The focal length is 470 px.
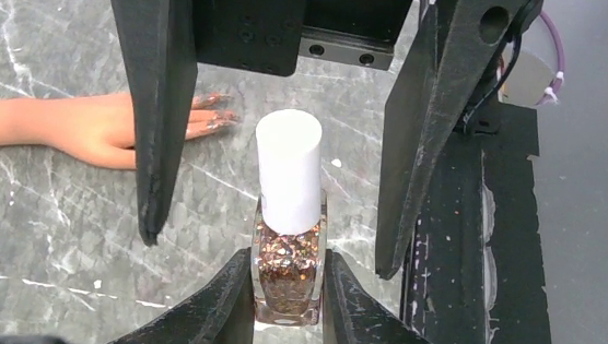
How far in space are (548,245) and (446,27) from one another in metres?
0.367

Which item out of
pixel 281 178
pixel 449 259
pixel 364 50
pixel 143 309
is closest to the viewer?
pixel 281 178

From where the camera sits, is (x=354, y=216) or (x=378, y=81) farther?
(x=378, y=81)

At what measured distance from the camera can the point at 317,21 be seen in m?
0.180

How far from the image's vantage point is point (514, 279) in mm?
405

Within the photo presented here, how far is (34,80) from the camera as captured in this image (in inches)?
20.40

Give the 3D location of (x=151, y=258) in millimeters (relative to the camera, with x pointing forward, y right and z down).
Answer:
(407, -132, 75)

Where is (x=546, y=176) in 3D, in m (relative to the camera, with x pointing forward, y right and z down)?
(0.471, 0.244, 0.005)

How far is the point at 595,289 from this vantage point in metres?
0.404

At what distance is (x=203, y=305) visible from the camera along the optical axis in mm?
96

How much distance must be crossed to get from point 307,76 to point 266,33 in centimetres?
37.2

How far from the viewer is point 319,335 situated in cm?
37.5

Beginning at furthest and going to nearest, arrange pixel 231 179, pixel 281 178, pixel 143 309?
pixel 231 179 > pixel 143 309 > pixel 281 178

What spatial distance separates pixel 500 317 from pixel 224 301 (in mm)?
353

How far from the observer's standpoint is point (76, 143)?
0.441m

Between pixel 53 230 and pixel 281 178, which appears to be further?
pixel 53 230

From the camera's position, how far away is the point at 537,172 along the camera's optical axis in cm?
47.4

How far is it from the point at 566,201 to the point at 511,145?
7.8cm

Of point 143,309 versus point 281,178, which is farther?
point 143,309

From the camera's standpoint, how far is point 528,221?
0.440 meters

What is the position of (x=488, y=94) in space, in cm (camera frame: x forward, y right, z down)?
(46.3, 18.0, -7.5)

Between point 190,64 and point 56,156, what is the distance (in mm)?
365

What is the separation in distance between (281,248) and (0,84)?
0.514 meters
